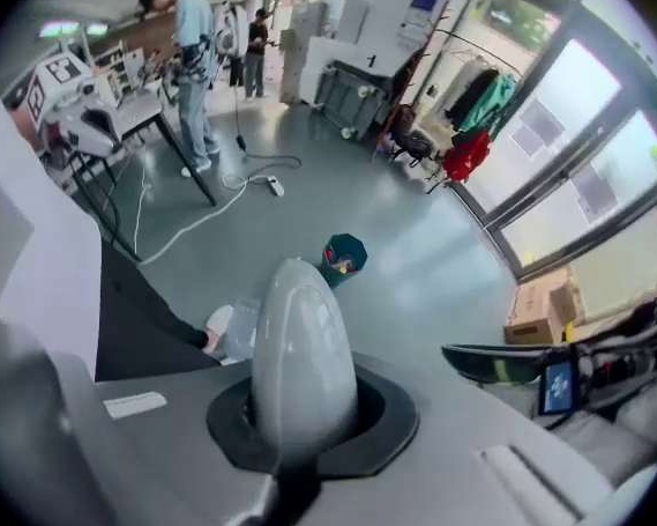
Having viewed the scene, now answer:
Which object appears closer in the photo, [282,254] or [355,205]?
[282,254]

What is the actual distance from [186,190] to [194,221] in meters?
0.366

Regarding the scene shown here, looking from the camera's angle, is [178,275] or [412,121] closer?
[178,275]

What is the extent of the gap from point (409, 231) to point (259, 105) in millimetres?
2617

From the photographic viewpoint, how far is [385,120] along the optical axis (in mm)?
1707

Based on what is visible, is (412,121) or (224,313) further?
(412,121)

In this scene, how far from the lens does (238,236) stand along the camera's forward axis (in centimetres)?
107.3

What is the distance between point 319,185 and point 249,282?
96.9 centimetres

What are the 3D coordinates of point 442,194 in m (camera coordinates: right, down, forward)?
(1.390, -0.823, 1.840)

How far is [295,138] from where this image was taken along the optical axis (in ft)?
5.400

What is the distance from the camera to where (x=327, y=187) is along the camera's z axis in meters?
1.420

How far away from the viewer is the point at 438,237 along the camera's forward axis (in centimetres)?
149.4

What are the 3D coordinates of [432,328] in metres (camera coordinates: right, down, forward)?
(0.746, 0.469, 1.110)

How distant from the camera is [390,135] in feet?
5.840

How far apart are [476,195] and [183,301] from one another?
3029 mm

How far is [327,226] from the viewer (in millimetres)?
1257

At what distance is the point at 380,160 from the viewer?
1.806 meters

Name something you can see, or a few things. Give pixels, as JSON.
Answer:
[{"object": "pale clear sheet", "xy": [239, 326]}, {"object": "trash can", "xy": [345, 256]}]
